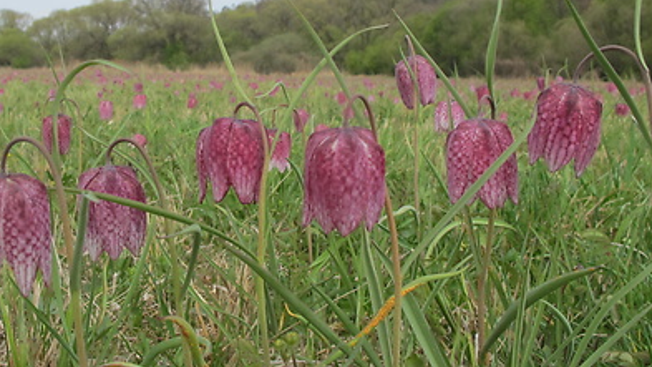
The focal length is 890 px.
distance from the drooping flower bell at [7, 229] to the green stem at [483, 318] = 8.0 inches.
depth at the green stem at [483, 318] = 15.0 inches.
